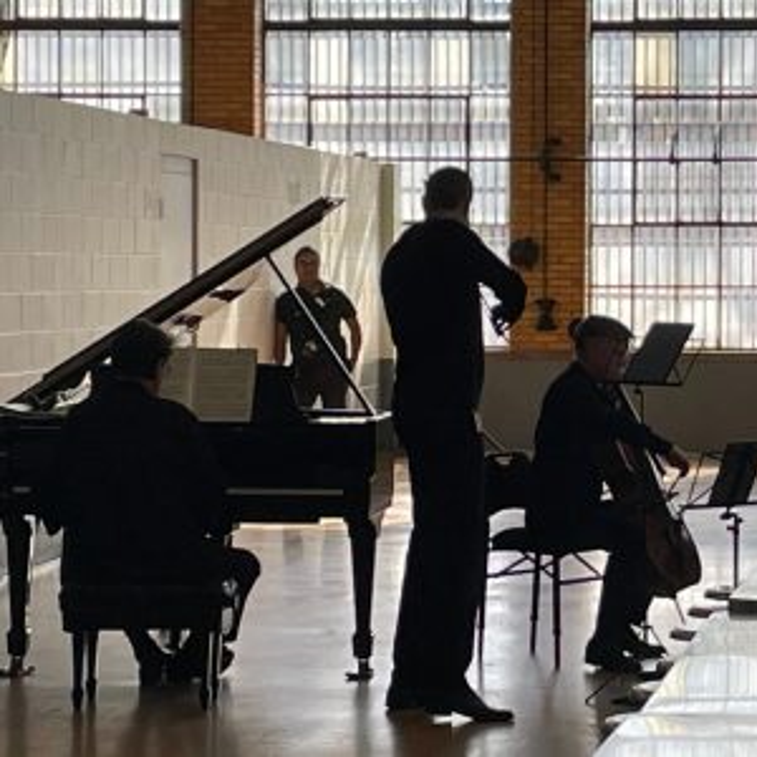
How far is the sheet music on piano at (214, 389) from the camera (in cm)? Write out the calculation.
Opposite edges: (160, 385), (255, 385)
True size ≈ 33.0 cm
Size in pixels = 255 - 160 = 95 px
Focal length ≈ 2700 px
Distance = focal length × true size / size in pixels = 2700 × 33.0 / 95 = 937.9 cm
